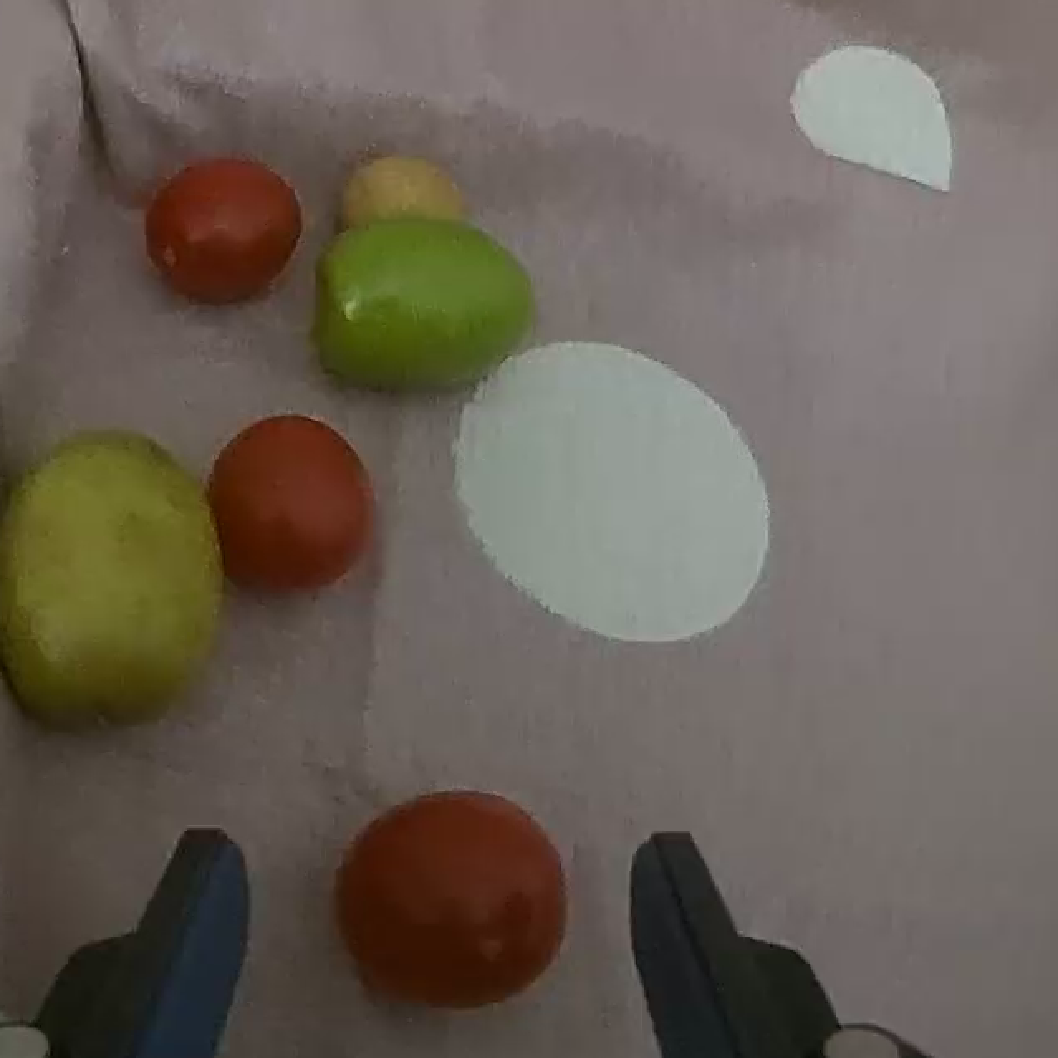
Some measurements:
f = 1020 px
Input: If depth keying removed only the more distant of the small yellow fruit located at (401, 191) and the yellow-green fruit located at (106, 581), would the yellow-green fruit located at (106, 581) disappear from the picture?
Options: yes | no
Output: no
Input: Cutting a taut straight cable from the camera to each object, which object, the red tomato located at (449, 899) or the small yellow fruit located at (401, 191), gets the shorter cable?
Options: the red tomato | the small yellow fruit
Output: the red tomato
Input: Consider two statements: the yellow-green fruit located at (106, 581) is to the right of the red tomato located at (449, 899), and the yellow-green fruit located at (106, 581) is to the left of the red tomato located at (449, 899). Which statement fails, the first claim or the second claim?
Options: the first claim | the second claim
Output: the first claim
